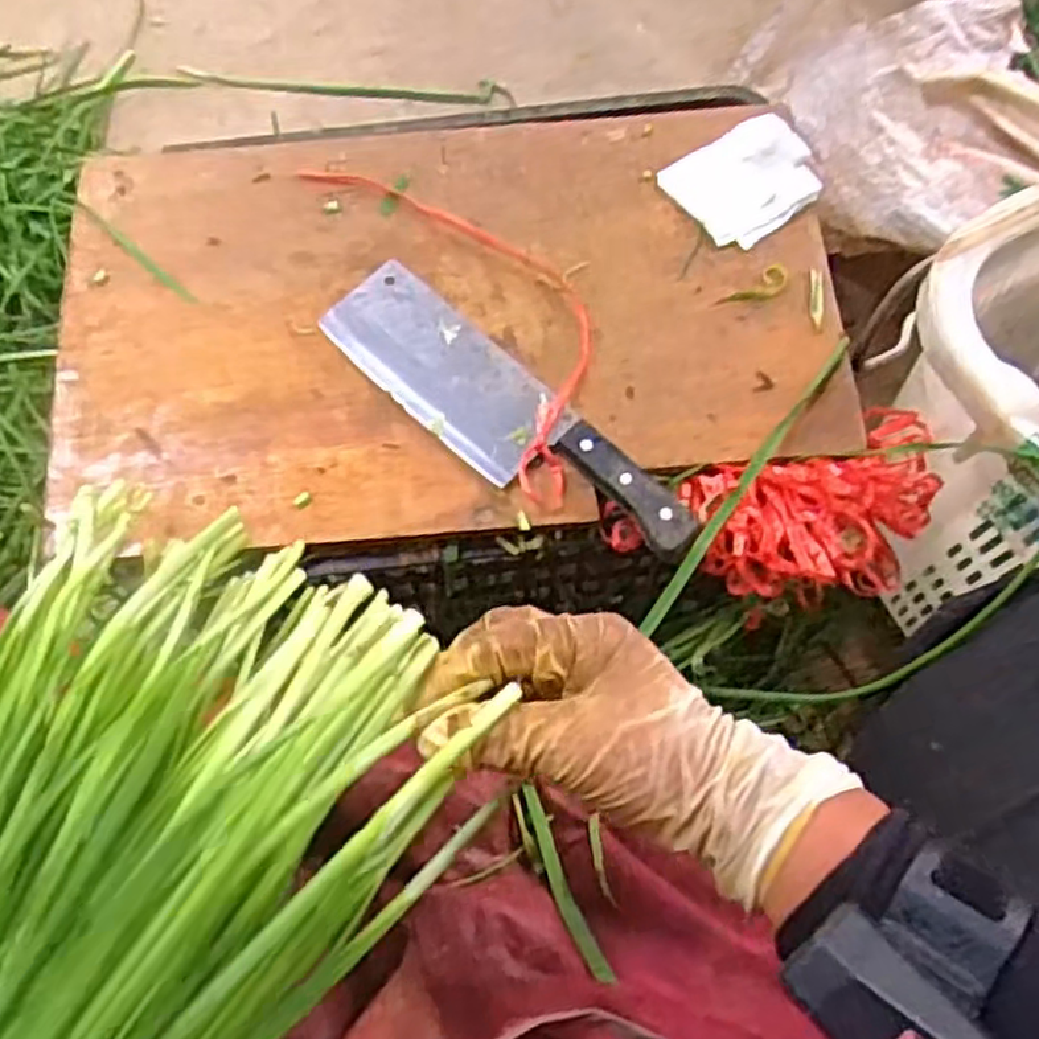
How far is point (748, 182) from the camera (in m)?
0.655
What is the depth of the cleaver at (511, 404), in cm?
60.2
